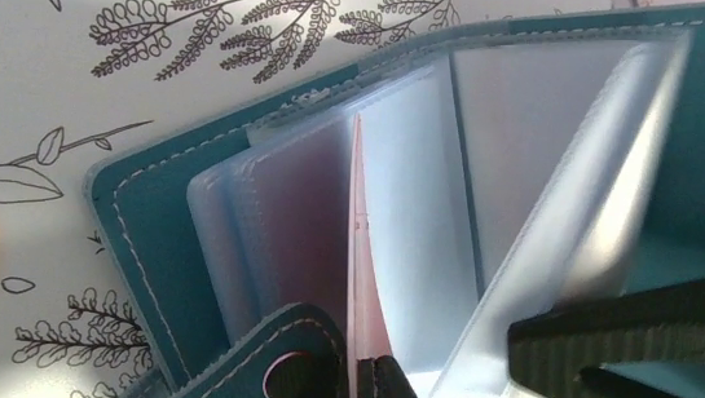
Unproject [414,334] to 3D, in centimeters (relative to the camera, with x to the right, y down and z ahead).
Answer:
(1.6, 3.6, 14.9)

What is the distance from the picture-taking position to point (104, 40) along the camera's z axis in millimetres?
88

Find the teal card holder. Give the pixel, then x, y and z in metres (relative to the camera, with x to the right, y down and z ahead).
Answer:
(185, 250), at (-0.030, 0.009, 0.102)

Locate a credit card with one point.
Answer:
(357,237)

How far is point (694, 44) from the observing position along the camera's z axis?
0.10 metres

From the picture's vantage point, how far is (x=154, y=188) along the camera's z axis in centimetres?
9.6

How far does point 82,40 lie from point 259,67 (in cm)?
3.2

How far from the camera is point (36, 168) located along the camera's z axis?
0.283 feet

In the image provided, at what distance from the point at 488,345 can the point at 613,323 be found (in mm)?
29

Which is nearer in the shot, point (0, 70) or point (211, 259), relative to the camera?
point (0, 70)

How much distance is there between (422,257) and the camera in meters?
0.14

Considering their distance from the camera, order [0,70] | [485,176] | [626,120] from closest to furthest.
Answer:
[0,70]
[626,120]
[485,176]

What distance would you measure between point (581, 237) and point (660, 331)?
2.2 cm

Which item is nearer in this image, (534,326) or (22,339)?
(22,339)

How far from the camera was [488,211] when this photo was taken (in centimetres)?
14.4

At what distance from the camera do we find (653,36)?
10.2cm

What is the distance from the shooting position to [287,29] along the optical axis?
0.355ft

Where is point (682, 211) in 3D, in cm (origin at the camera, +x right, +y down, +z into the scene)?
(6.9, 0.3, 11.7)

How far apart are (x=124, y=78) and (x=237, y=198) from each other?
0.095 feet
